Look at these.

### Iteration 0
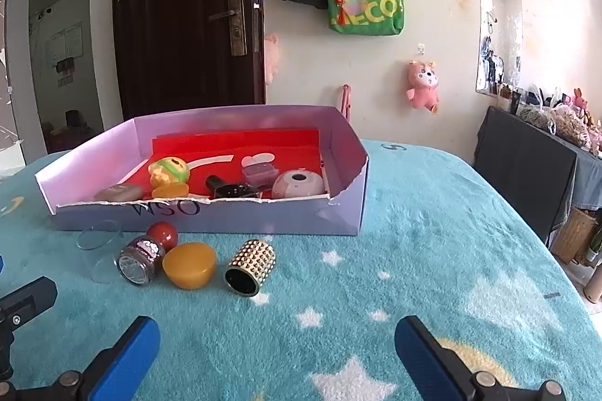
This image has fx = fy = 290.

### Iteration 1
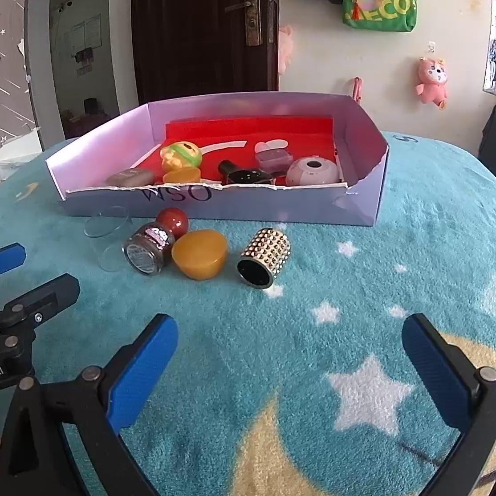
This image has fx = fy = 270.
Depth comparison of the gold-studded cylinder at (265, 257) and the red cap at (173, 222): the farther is the red cap.
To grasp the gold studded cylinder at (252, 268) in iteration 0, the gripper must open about 1 inch.
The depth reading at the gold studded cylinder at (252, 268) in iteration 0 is 7 inches.
